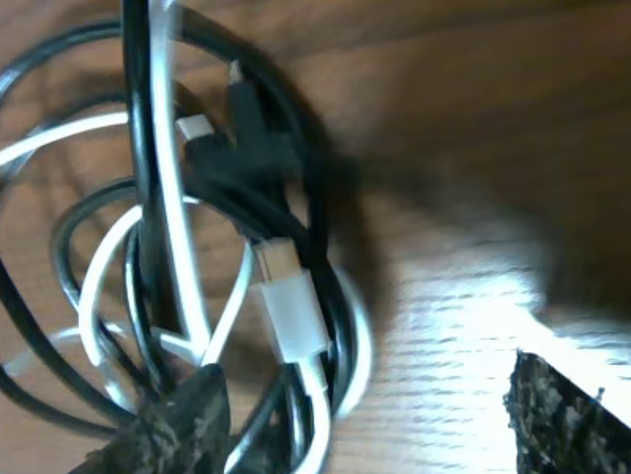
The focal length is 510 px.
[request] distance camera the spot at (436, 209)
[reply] 11.1 centimetres
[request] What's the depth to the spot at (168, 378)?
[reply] 16.0 centimetres
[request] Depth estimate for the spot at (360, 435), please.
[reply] 14.1 centimetres
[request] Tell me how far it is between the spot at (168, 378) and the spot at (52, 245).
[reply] 6.4 centimetres
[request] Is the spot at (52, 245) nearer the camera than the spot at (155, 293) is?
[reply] No
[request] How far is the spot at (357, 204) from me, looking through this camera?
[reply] 12.1 centimetres
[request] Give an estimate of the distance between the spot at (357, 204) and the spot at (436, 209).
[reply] 1.9 centimetres
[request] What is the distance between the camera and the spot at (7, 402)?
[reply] 24.2 centimetres
